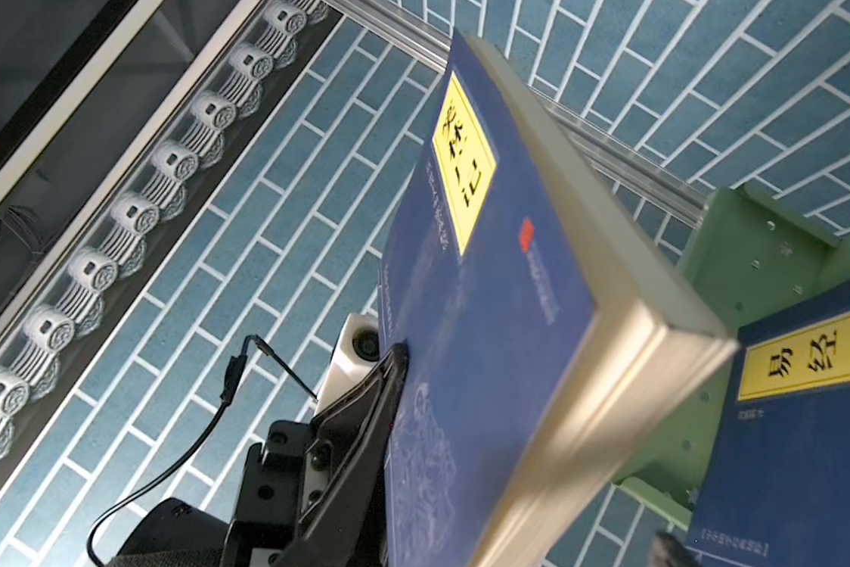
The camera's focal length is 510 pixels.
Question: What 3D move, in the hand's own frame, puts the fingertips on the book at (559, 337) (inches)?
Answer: 0.7 inches right, then 1.3 inches up, then 0.8 inches forward

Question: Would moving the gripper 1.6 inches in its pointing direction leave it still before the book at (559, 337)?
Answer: No

